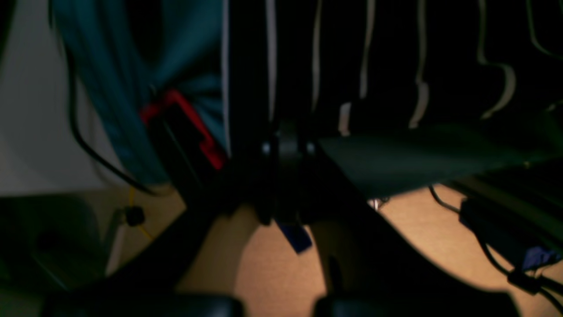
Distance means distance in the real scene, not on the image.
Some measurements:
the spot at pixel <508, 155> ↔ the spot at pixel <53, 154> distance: 28.9 cm
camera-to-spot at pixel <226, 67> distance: 13.0 cm
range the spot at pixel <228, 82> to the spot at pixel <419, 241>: 132.6 cm
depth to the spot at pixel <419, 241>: 117.4 cm
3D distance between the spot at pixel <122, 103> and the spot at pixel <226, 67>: 5.8 cm
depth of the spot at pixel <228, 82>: 13.3 cm
